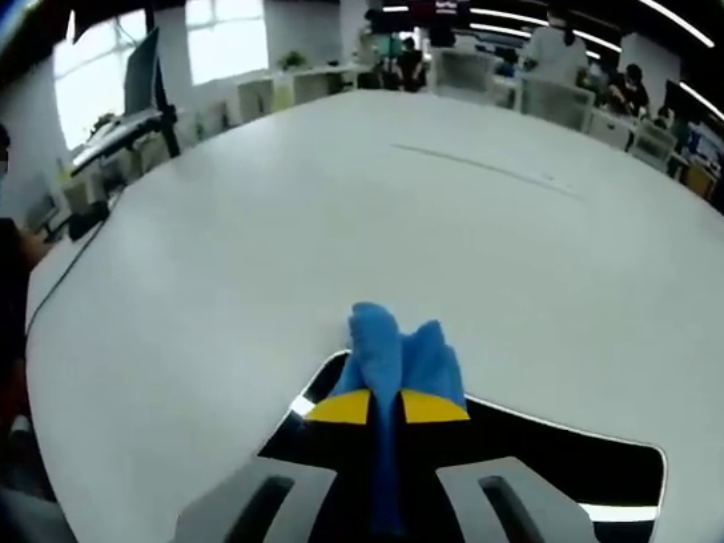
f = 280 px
From the viewpoint of this photo, point (529, 272) is 189 mm away.
Looking through the camera, point (328, 27) is about 4245 mm away.
In camera coordinates, point (258, 338) has a depth of 160 mm.
From the lens, point (320, 41) is about 4324 mm away.
The Euclidean distance from point (210, 79) to point (406, 177) measures 4964 mm.
Going straight from point (258, 338) to point (320, 41) covers 6362 mm.
Between point (210, 79) and point (406, 177), the object deeper in the scene is point (210, 79).
As the crow flies, point (503, 394) to point (529, 272) is 105 mm.
